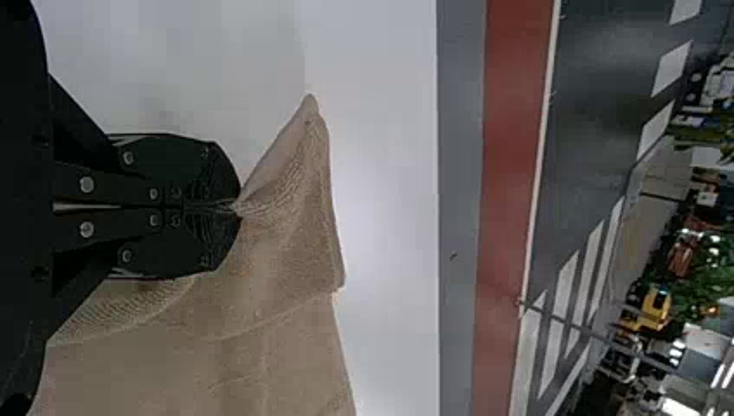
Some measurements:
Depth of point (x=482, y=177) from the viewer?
232.6 centimetres
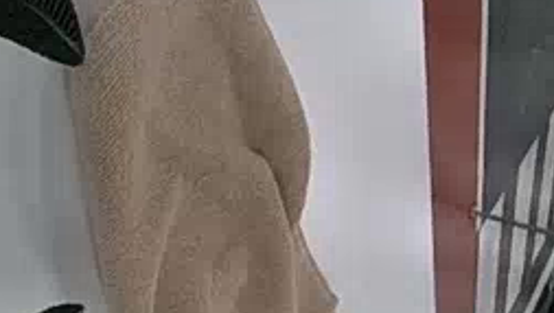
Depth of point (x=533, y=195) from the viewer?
507.4 centimetres
